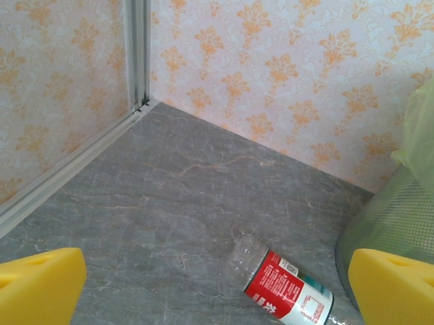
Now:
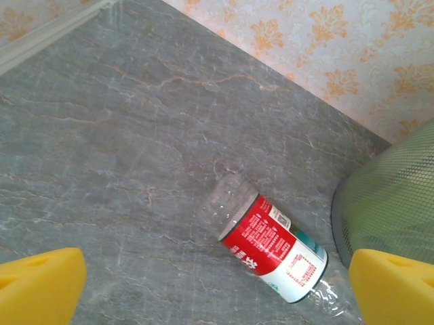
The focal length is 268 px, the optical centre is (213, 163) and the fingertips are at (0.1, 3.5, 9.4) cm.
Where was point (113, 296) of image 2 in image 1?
out of view
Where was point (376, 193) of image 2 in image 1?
[365, 239]
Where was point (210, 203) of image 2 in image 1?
[232, 260]
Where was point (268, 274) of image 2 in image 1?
[286, 316]
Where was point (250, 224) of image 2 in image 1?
[265, 274]
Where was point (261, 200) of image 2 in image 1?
[271, 254]
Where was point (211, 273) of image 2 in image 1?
[240, 322]
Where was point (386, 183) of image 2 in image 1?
[370, 228]
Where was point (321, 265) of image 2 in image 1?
[327, 303]
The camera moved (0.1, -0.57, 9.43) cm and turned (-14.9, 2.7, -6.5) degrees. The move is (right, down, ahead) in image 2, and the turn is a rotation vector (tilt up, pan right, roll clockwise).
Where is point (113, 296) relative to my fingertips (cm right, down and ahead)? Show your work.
Same point in image 1: out of view, so can't triangulate
Depth ≈ 24.1 cm
Right of the camera ≈ -9.1 cm
Down from the camera ≈ 12.1 cm
From the fingertips = (right, down, depth) - fingertips = (-9.1, 12.1, 24.1) - (0.1, 3.5, 9.4) = (-9.2, 8.6, 14.7) cm
Between the fingers? no
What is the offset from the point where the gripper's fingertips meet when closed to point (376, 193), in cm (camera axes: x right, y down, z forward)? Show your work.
Same point in image 1: (365, 239)
Lens distortion: small
Without the rotation = (365, 239) rotated by (14.9, -2.7, 6.5) degrees = (337, 181)
Shift in x = 337 - 376 = -39 px
Pixels from centre = 337 - 213 = 124 px
Depth = (focal length · move right - pixels from centre · move ahead) / shift = (268 · 0.1 - 124 · 9.43) / (-39) = (26.8 - 1169.32) / (-39) = -1142.52 / (-39) = 29.3 cm
Right of the camera ≈ 18.0 cm
Down from the camera ≈ 3.4 cm
From the fingertips = (right, down, depth) - fingertips = (18.0, 3.4, 29.3) - (0.1, 3.5, 9.4) = (17.9, -0.1, 19.9) cm
Between the fingers? no
